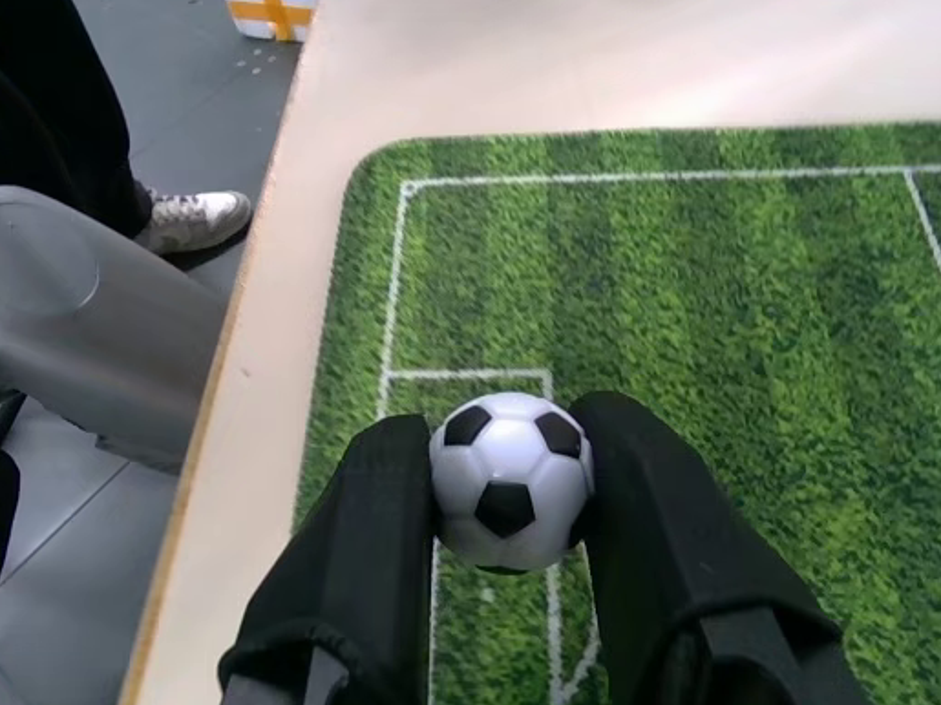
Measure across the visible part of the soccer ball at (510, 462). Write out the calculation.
Physical size ~ 2.2 cm
Endpoints: (506, 393), (518, 571)
Size in pixels = sqrt((518 - 506)**2 + (571 - 393)**2) = 178 px
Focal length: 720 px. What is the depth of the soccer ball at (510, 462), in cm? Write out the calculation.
Distance from the camera = focal length * physical size / size in pixels = 720 * 2.2 / 178 = 8.9 cm
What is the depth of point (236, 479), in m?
0.129
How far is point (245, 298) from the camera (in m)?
0.148
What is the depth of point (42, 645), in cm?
78.3
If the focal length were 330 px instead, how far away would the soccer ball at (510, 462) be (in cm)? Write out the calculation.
Distance from the camera = focal length * physical size / size in pixels = 330 * 2.2 / 178 = 4.1 cm
